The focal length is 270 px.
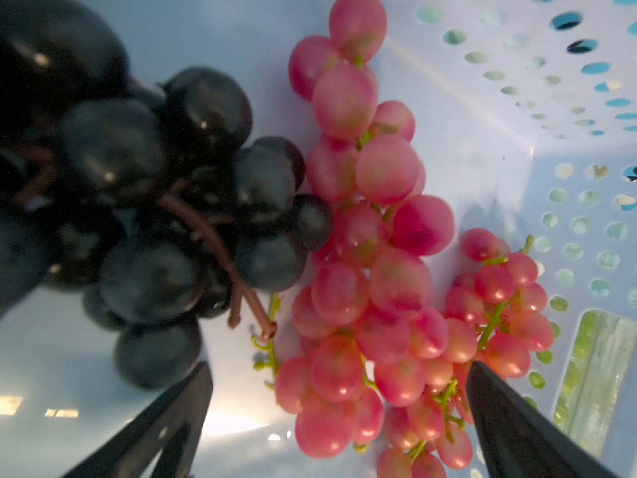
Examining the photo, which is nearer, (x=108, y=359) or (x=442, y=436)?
(x=108, y=359)

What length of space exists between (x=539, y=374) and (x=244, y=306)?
0.181 m

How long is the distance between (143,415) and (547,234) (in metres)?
0.217

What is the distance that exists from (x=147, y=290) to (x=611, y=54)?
0.516 ft

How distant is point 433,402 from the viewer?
0.140 m

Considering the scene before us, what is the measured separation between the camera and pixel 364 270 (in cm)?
8.6

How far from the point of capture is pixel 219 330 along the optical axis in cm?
10.4

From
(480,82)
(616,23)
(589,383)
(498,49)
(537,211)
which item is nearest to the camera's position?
(616,23)

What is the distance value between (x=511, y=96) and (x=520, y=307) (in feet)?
0.335

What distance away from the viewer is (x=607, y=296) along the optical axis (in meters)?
0.139

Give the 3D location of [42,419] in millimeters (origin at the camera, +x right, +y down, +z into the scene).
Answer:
(-80, 49, 86)

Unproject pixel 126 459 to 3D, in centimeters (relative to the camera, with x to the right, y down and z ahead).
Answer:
(-4.2, 4.6, 6.5)

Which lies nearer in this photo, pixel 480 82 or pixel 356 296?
pixel 356 296

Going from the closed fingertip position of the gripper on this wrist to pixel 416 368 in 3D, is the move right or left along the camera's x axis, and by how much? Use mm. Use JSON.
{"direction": "right", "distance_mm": 31}

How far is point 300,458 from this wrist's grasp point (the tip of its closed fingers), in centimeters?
6.6

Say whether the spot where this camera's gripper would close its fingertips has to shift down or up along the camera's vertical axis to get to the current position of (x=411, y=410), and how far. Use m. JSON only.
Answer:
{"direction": "down", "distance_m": 0.038}

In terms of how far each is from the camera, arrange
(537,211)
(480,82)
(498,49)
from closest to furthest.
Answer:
(498,49) < (480,82) < (537,211)

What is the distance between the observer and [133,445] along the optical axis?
0.217 ft

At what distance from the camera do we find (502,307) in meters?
0.136

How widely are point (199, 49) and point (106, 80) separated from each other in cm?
4.1

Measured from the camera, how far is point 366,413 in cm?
10.4

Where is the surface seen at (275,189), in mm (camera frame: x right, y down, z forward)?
(-10, -11, 64)

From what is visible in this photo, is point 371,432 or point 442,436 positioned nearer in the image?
point 371,432

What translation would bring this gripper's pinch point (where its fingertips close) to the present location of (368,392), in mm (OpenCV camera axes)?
(14, 11, 10)

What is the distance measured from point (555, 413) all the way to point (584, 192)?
4.84 inches

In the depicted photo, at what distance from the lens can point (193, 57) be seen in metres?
0.082

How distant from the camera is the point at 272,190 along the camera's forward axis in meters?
0.063
